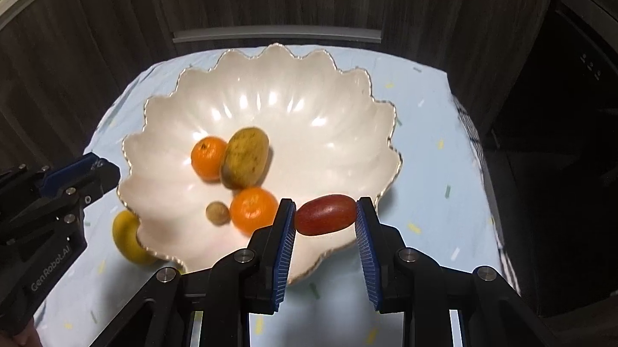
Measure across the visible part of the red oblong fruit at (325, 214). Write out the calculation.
Real size ~ 1.7 cm
Edges: (321, 196), (329, 232)
Size in pixels = sqrt((329 - 321)**2 + (232 - 196)**2) = 37 px
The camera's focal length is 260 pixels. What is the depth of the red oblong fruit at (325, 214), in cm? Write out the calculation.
Depth = focal length * real size / size in pixels = 260 * 1.7 / 37 = 11.9 cm
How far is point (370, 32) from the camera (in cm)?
59.7
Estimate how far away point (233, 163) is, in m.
0.228
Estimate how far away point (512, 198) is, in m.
0.691
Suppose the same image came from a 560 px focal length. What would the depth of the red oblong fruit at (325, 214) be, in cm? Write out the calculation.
Depth = focal length * real size / size in pixels = 560 * 1.7 / 37 = 25.7 cm
